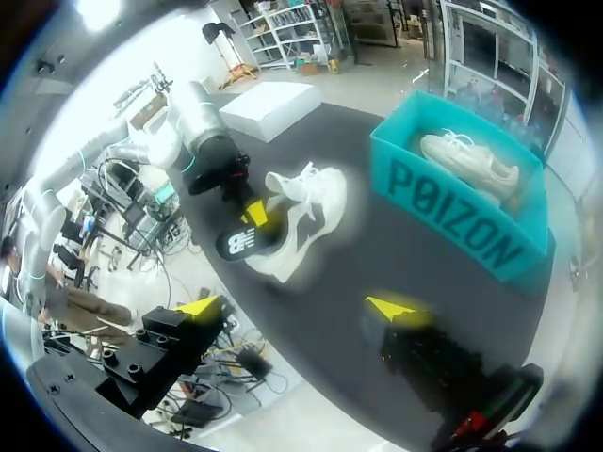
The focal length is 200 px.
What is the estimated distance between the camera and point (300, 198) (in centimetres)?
34.6

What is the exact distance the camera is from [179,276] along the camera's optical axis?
1.509 m

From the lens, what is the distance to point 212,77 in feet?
10.770

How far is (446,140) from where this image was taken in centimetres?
35.5

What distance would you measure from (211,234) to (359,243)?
400 millimetres

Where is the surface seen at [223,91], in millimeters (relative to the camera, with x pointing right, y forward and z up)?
(-1722, 3755, 3311)

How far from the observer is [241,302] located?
41.5cm

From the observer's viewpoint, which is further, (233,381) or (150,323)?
(233,381)

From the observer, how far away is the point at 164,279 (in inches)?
61.35

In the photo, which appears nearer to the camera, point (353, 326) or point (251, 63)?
point (353, 326)

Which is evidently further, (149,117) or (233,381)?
(149,117)

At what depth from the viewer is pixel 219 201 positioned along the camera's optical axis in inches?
23.27

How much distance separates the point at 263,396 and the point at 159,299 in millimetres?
1306

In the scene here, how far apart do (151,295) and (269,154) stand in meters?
1.870

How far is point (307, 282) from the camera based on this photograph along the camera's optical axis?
0.392 meters

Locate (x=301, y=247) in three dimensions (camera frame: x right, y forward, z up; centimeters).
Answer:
(1.3, 38.0, -3.5)

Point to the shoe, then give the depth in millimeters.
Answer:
(306, 202), 356 millimeters

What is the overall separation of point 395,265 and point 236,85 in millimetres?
5135
